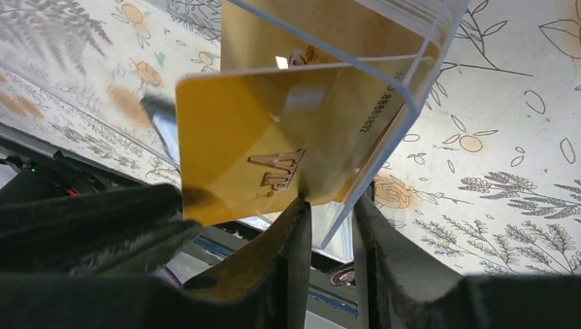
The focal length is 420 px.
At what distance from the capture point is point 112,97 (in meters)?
0.304

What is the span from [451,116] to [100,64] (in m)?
0.221

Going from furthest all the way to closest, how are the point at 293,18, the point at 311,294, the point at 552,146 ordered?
the point at 311,294, the point at 552,146, the point at 293,18

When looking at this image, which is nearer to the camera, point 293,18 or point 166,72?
point 293,18

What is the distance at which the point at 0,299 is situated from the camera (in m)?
0.035

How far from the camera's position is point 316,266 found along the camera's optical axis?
1.175 feet

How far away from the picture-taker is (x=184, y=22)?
0.197 meters

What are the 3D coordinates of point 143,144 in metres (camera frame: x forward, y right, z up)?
(0.342, -0.114, 0.016)

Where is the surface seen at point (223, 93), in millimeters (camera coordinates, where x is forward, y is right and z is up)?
(89, -14, 15)

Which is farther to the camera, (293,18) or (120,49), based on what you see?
(120,49)

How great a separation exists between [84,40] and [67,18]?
15mm

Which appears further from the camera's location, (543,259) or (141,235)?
(543,259)

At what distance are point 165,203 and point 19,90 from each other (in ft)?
1.137

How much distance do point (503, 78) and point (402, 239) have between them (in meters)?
0.073

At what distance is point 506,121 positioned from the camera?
146 mm

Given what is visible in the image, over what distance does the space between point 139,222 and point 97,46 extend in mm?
182

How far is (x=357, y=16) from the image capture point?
9.2cm

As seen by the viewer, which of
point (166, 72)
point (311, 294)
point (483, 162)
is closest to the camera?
point (483, 162)

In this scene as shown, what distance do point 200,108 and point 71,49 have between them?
0.232 meters

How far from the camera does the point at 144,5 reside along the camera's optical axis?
0.204 meters

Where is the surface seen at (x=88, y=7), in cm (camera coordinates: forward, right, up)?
(23.0, -10.6, 8.4)

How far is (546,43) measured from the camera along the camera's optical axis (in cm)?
11.6

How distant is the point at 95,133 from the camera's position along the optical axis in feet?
1.239
